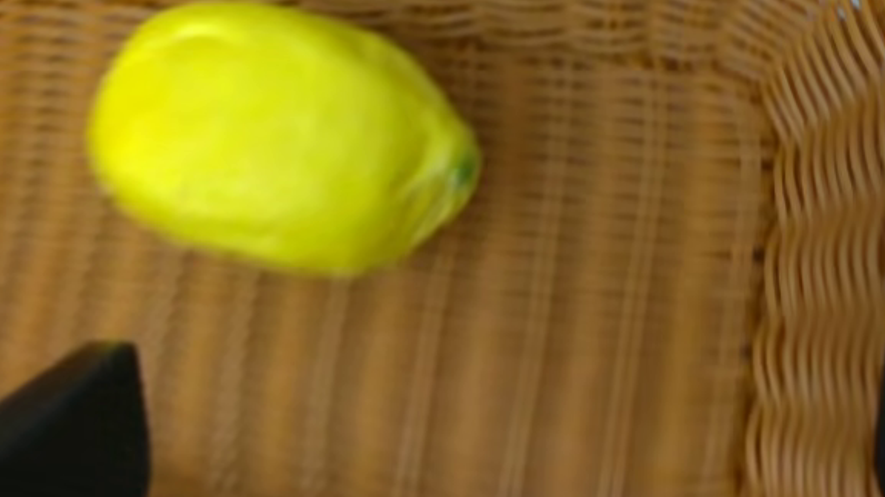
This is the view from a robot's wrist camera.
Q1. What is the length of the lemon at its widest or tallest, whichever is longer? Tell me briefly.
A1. Roughly 84 millimetres at its longest.

